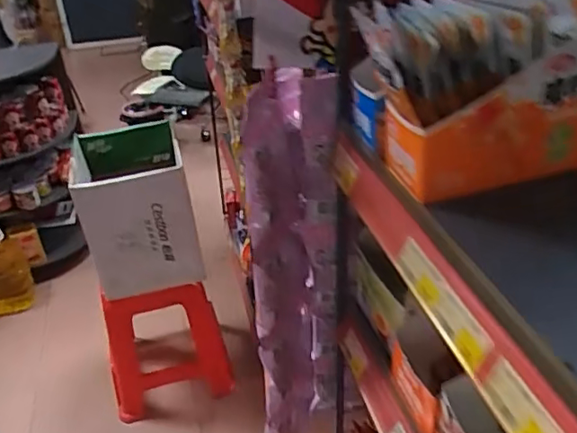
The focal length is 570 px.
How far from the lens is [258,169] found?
22.22 inches

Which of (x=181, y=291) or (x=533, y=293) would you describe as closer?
(x=533, y=293)

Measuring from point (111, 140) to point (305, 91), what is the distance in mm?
1011

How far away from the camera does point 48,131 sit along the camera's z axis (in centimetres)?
180.9

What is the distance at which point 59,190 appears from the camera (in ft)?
6.363

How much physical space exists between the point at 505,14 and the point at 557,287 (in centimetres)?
24.2

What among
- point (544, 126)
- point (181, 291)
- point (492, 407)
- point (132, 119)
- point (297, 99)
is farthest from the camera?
point (132, 119)

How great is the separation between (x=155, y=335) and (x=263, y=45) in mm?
1381

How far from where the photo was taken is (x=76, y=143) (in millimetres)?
1494

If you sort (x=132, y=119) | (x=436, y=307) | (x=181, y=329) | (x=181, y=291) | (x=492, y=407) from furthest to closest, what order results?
(x=132, y=119)
(x=181, y=329)
(x=181, y=291)
(x=436, y=307)
(x=492, y=407)

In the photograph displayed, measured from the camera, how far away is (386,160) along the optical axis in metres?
0.498

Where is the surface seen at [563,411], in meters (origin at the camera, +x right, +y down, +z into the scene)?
(0.147, 0.105, 0.307)

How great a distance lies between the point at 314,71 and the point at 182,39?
6.860 feet

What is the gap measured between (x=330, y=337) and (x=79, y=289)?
149.2 centimetres

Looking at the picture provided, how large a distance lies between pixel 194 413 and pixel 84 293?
724mm

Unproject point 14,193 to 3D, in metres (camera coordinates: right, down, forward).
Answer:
(-0.878, -0.074, 1.839)

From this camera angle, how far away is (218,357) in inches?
63.50

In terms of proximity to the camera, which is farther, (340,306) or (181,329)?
(181,329)

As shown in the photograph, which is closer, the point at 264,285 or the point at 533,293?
the point at 533,293

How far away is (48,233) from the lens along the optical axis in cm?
196.1

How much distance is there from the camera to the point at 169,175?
4.174 ft

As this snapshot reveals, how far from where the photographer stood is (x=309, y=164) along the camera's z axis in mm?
637

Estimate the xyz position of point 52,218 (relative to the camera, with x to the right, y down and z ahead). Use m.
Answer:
(-0.813, 0.008, 1.975)
